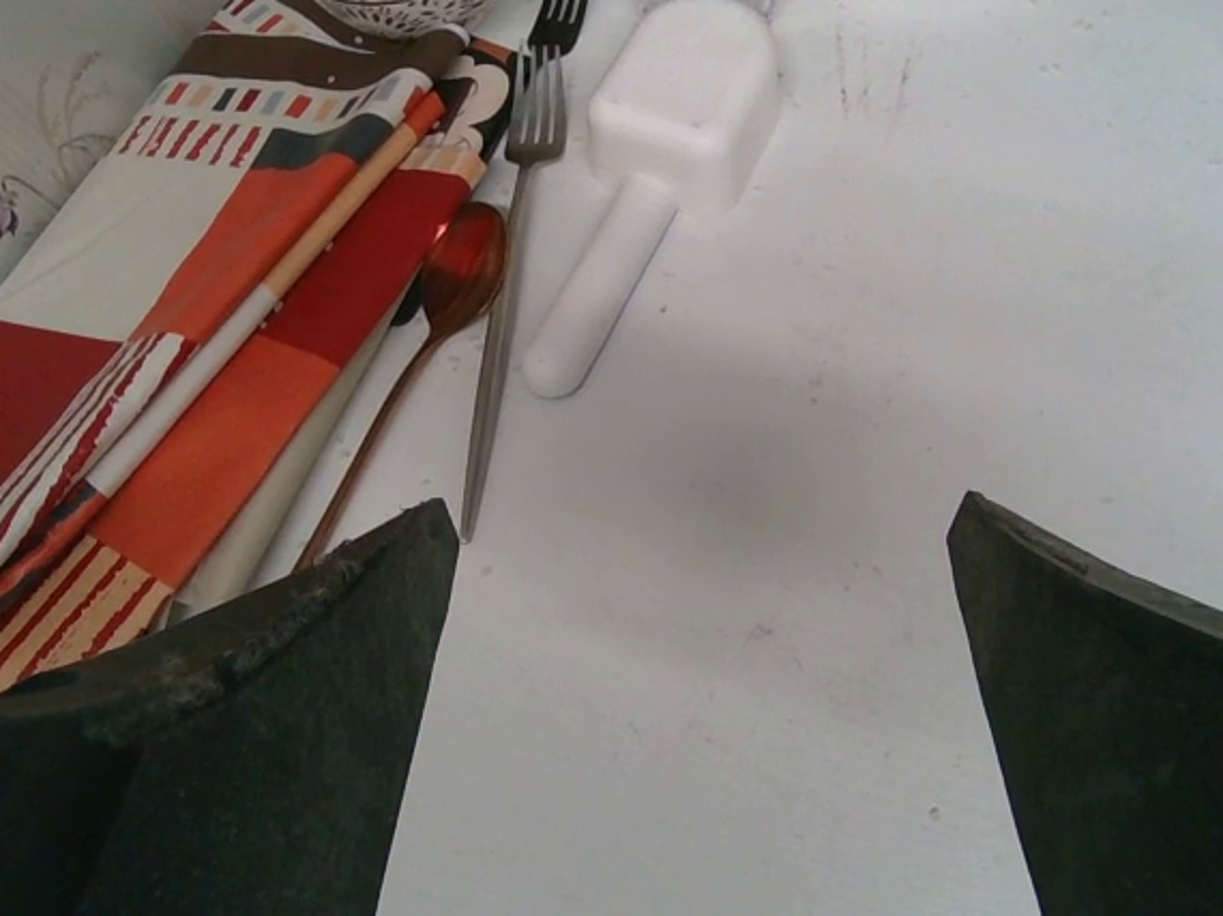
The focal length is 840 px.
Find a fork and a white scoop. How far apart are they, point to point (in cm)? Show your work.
Fork: at (556, 26), depth: about 40.4 cm
White scoop: at (685, 101), depth: about 32.7 cm
Offset in the image plane: about 8.7 cm
Depth offset = 40.4 - 32.7 = 7.7 cm
Straight-line distance = sqrt(offset in the image plane^2 + depth offset^2) = sqrt(8.7^2 + 7.7^2) = 11.6 cm
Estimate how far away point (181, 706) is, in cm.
7.0
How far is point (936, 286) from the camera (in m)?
0.331
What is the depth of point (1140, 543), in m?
0.283
